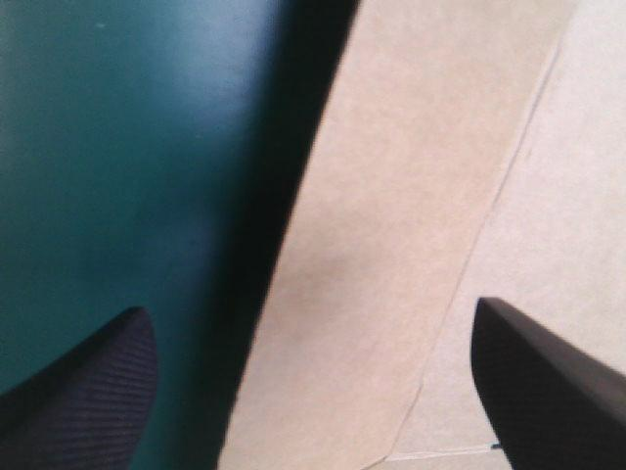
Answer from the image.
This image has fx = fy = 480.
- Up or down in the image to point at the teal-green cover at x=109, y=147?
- up
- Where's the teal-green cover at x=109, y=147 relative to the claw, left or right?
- left
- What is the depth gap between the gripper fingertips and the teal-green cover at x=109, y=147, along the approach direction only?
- approximately 3.7 centimetres
